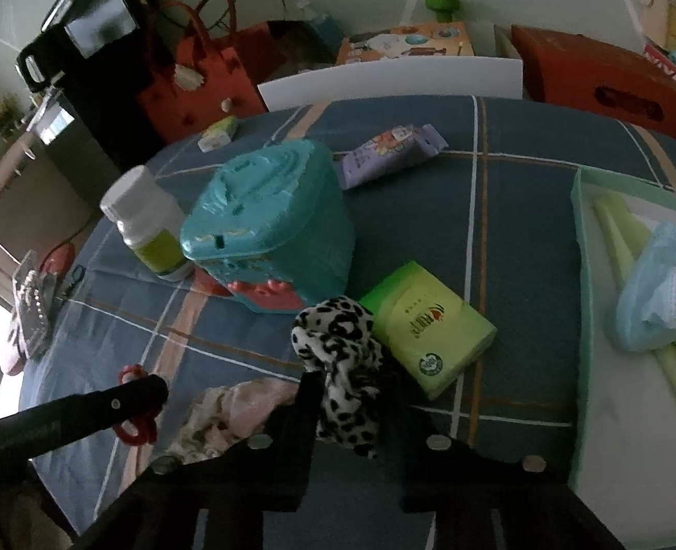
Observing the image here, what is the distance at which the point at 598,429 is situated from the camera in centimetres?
10.6

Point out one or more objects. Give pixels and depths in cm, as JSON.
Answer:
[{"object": "pale green tray", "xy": [582, 296], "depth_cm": 14.5}, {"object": "purple packet", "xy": [391, 154], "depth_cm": 23.4}, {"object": "green tissue pack", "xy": [427, 327], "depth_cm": 14.7}]

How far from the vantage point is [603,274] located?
15.0cm

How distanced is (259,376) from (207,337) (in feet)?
0.192

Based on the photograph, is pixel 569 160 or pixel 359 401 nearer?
pixel 359 401

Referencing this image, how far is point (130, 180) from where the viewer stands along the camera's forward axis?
204 millimetres

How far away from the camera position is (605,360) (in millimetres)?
124

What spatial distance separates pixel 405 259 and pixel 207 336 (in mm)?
151

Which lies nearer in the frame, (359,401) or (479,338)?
(359,401)

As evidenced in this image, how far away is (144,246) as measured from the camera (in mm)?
225

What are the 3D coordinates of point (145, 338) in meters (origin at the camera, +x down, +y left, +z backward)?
(0.052, 0.168, -0.235)

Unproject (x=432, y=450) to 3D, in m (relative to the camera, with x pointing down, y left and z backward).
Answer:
(0.046, -0.025, -0.073)

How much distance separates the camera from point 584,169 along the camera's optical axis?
0.542ft

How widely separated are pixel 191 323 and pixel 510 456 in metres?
0.234

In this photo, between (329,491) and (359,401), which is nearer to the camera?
(359,401)

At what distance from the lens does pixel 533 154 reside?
0.764ft

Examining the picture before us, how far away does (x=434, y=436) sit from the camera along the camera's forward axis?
7.8 centimetres

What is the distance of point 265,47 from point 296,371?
55.7 cm
